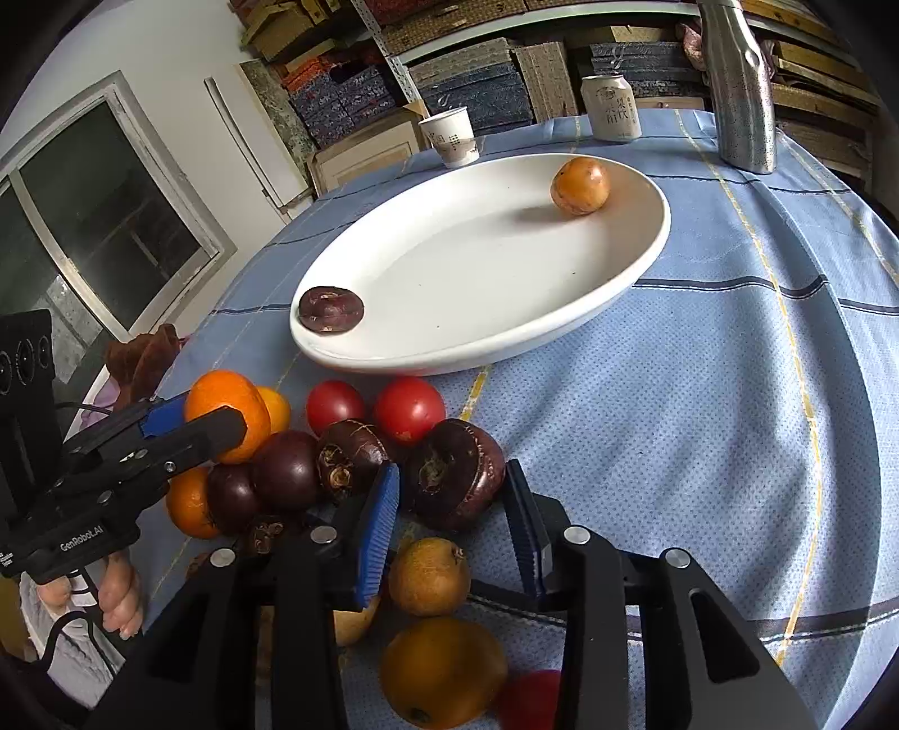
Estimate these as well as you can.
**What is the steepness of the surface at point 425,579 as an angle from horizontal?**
5°

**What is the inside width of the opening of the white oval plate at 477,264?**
23 cm

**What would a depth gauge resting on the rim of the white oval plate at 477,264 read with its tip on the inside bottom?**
3 cm

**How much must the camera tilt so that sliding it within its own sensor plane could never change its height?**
47°

